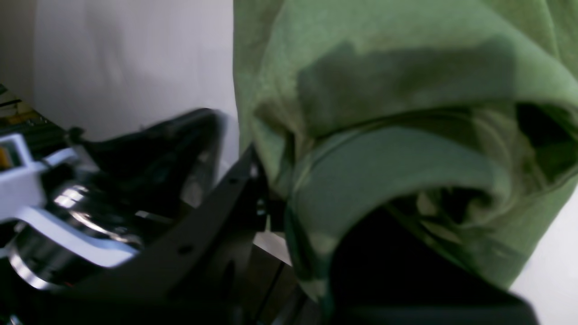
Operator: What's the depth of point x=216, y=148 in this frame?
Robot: Its depth is about 23.9 cm.
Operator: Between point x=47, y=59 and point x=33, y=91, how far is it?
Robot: roughly 10.5 cm
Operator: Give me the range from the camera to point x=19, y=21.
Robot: Its depth is about 33.7 cm.
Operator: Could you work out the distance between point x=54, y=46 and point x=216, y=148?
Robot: It's about 28.0 cm.
